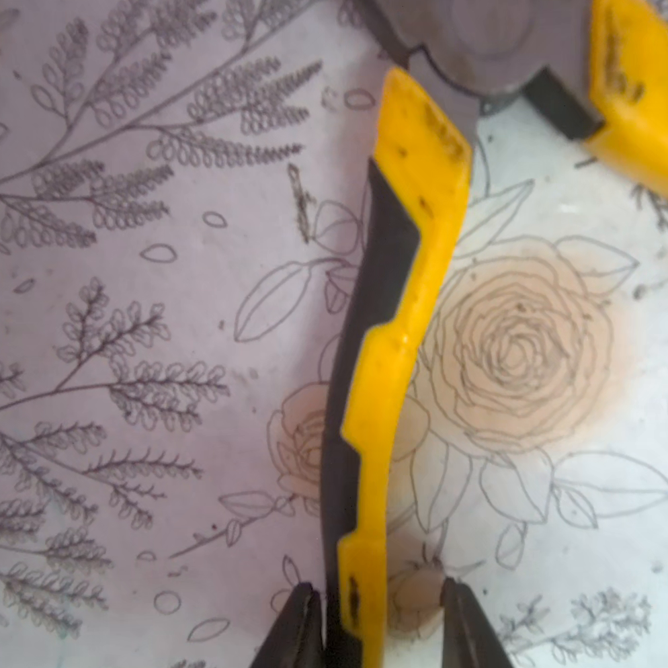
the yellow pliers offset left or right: right: 0.012 m
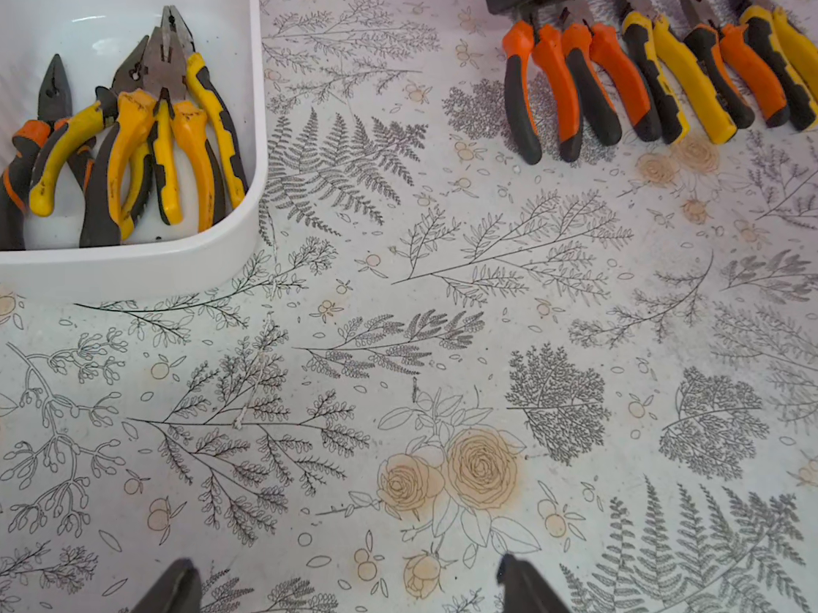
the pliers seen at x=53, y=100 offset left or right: left: 0.190 m
